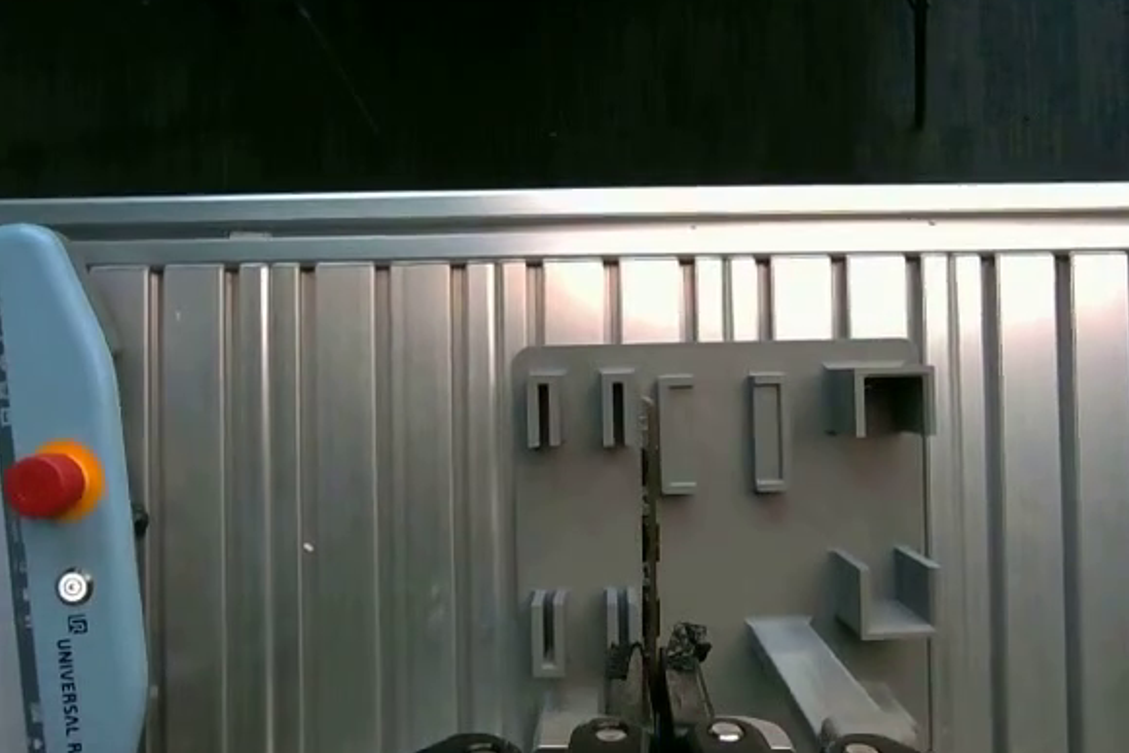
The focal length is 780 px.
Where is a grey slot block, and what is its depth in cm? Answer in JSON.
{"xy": [769, 403], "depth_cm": 38.6}
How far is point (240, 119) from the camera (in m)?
1.241
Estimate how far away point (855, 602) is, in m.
0.360
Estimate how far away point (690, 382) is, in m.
0.382
